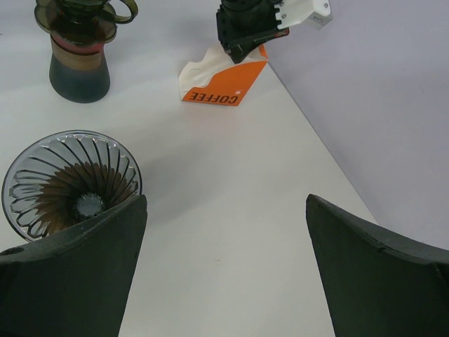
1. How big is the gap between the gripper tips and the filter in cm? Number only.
21.1
